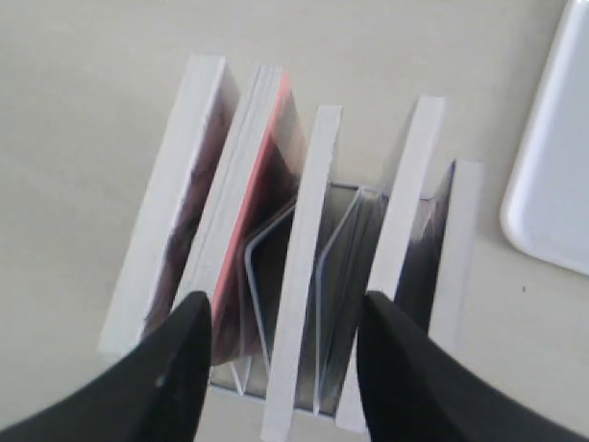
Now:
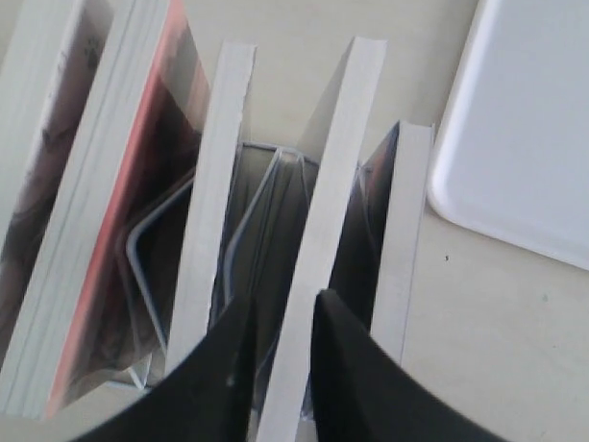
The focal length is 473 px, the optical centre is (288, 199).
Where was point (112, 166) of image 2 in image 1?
[239, 196]
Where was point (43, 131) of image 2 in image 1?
[191, 172]
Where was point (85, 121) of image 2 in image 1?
[221, 165]
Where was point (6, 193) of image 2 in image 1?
[167, 215]
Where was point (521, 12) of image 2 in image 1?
out of view
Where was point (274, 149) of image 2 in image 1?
[356, 187]
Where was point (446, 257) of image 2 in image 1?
[523, 288]
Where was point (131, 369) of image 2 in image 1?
[234, 374]
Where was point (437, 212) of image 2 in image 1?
[513, 245]
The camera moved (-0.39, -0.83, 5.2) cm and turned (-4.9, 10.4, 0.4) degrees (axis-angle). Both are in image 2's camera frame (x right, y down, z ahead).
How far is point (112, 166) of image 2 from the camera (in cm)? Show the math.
Match in image 1: (239, 196)
Lens distortion: small
With the camera's turn undone = (239, 196) rotated by (4.9, -10.4, -0.4) degrees = (149, 155)
Disparity in x = 149 - 112 = 37 px
Pixels from centre = 149 - 288 = -139 px
Depth = (focal length × move right - pixels from centre × move ahead) / disparity = (473 × (-0.39) - (-139) × 5.2) / 37 = (-184.47 - (-722.8)) / 37 = 538.33 / 37 = 14.5 cm
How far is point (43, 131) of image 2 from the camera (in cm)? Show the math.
Match in image 1: (191, 172)
Lens distortion: small
With the camera's turn undone = (191, 172) rotated by (4.9, -10.4, -0.4) degrees = (95, 129)
Disparity in x = 95 - 43 = 52 px
Pixels from centre = 95 - 288 = -193 px
Depth = (focal length × move right - pixels from centre × move ahead) / disparity = (473 × (-0.39) - (-193) × 5.2) / 52 = (-184.47 - (-1003.6)) / 52 = 819.13 / 52 = 15.8 cm
